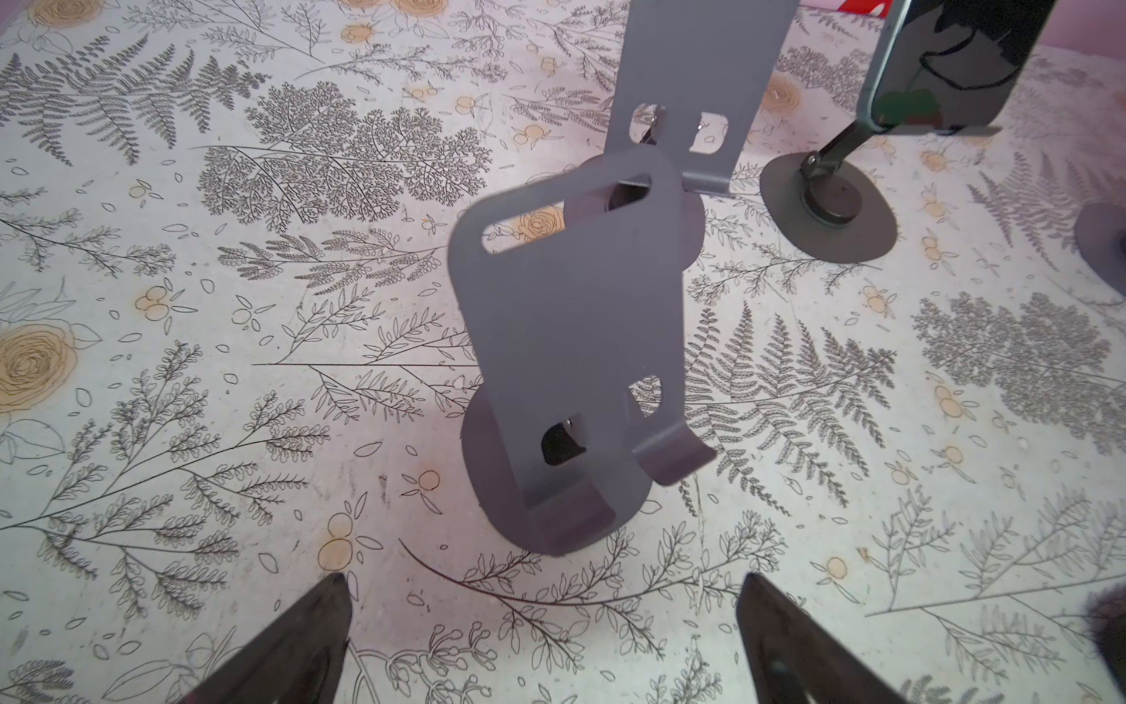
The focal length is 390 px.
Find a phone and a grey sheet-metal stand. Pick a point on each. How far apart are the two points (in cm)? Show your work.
Phone: at (956, 47), depth ≈ 16.7 cm
Grey sheet-metal stand: at (698, 67), depth ≈ 15.1 cm
Gap across the image ≈ 11.7 cm
Depth gap = 16.7 - 15.1 = 1.6 cm
Distance = √(gap across the image² + depth gap²) = √(11.7² + 1.6²) = 11.8 cm
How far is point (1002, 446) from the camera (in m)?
0.197
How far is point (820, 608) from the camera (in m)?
0.163
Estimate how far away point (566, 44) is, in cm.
28.1
